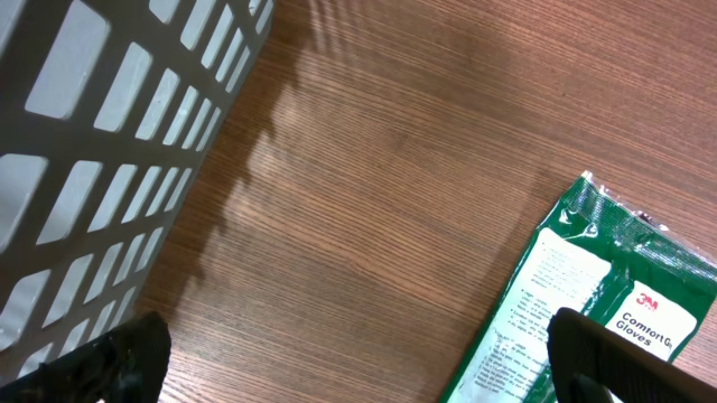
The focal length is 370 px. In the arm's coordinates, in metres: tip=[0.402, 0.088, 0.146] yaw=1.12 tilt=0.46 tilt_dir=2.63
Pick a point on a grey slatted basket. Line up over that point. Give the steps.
Grey slatted basket: pixel (101, 146)
Where the gripper would land: (351, 252)
Offset right in the picture ≈ -0.076 m
Offset up in the picture ≈ 0.051 m
Picture right, in the arm's axes = (cos(yaw), sin(yaw)) = (cos(1.12), sin(1.12)) = (0.436, 0.900)
Picture up, in the arm's axes = (-sin(yaw), cos(yaw)) = (-0.900, 0.436)
Move = offset right * picture right + offset up * picture up = -0.076 * (0.436, 0.900) + 0.051 * (-0.900, 0.436) = (-0.079, -0.046) m
New position = tip + move = (0.402, 0.088) + (-0.079, -0.046) = (0.323, 0.042) m
Length of the move = sqrt((-0.079)^2 + (-0.046)^2) = 0.091 m
Lined up to begin with (within 0.02 m)? 0.091 >= 0.02, so no
